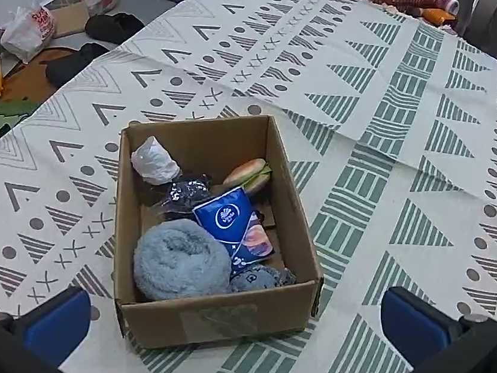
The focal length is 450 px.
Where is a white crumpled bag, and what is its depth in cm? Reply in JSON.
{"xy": [154, 159], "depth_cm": 42.2}
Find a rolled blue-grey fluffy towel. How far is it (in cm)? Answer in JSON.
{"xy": [179, 261], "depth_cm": 36.3}
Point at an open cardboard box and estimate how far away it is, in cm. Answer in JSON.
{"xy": [290, 198], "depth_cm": 38.7}
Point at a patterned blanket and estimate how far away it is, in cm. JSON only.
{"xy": [392, 96], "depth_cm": 62.1}
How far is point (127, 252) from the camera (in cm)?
36.6
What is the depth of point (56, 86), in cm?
125.6
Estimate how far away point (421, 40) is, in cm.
73.1
